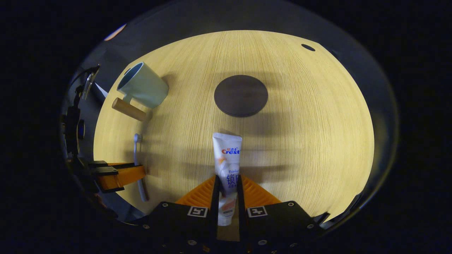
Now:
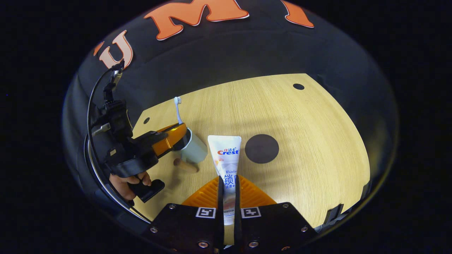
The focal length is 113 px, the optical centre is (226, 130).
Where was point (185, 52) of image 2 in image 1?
out of view
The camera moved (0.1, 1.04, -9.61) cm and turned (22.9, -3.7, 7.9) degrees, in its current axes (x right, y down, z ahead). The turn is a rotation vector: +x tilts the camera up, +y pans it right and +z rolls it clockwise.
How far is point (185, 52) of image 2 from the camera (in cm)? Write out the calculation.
Match in image 1: out of view, so can't triangulate
Depth by eye: about 35.5 cm
